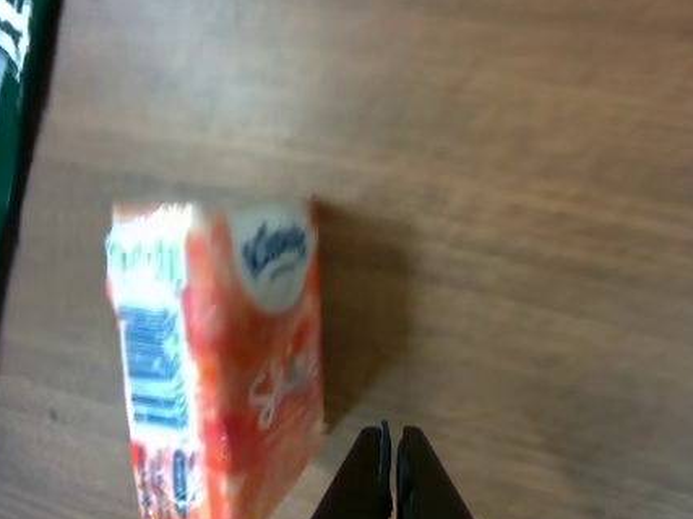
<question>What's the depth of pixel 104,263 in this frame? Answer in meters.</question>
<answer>In camera coordinates, pixel 104,263 has a depth of 0.174 m.</answer>
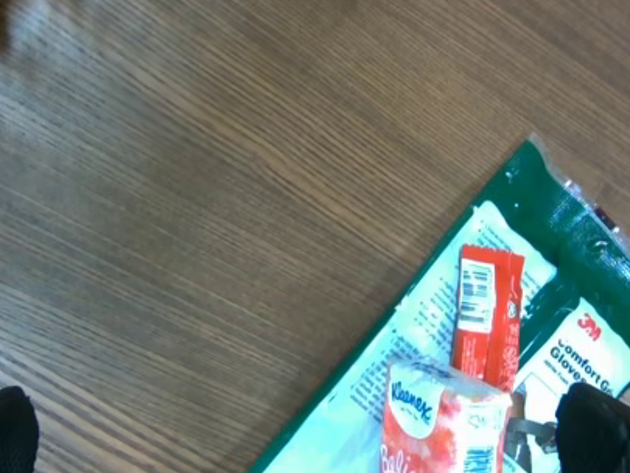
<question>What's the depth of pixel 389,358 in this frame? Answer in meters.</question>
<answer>In camera coordinates, pixel 389,358 has a depth of 0.235 m.</answer>
